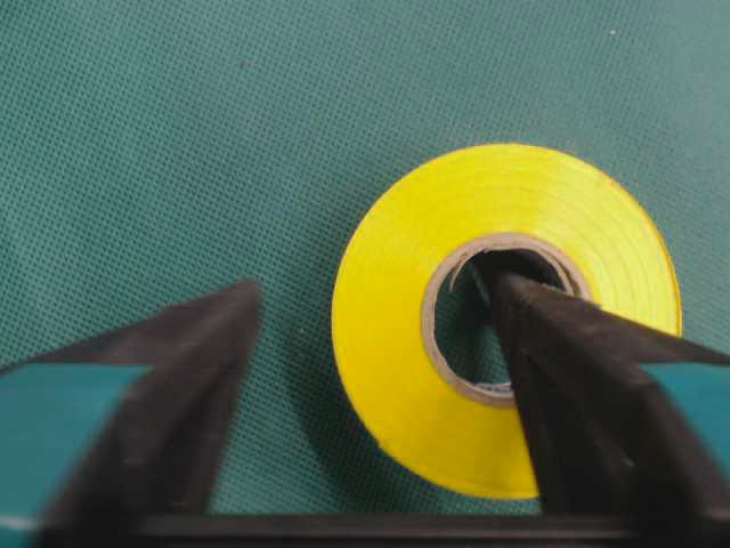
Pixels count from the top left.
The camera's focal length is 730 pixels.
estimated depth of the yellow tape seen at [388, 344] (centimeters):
15
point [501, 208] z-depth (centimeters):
15
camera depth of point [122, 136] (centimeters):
17
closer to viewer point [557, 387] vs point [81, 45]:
point [557, 387]
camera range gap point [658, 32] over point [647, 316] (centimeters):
3
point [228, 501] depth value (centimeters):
17
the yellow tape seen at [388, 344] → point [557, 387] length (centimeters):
4
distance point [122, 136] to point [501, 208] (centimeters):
9
